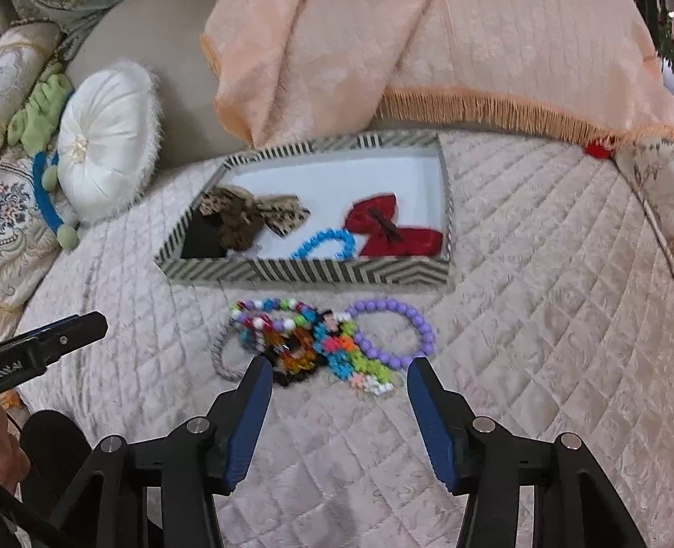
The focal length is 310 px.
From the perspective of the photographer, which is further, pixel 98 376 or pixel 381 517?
pixel 98 376

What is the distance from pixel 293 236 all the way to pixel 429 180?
0.583 feet

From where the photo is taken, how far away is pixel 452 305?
0.245 metres

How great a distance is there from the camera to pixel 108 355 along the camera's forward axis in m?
0.291

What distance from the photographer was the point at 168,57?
469mm

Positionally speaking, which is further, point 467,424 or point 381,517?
point 381,517

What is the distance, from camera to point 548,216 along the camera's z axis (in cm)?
28.2

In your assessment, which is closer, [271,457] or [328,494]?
[328,494]

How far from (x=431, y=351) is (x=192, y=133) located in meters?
0.669

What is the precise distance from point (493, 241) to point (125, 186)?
0.653m

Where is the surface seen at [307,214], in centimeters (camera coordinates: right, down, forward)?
(-3.4, -7.0, 35.8)

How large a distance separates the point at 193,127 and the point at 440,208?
1.877 ft

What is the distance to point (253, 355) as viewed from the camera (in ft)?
0.835

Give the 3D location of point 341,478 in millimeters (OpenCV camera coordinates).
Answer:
(3, 135, 173)

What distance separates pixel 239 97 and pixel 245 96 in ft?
0.035

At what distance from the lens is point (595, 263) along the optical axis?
23.0 cm

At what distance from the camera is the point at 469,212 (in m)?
0.310

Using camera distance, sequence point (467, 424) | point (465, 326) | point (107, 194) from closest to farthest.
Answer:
point (467, 424) → point (465, 326) → point (107, 194)

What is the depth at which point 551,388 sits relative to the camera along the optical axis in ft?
0.578

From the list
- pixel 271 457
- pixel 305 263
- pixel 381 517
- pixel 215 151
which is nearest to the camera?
pixel 381 517

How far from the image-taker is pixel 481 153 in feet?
1.246

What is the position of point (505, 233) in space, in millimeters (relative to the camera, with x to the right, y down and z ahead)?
(171, -42, 281)

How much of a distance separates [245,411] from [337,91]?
476mm
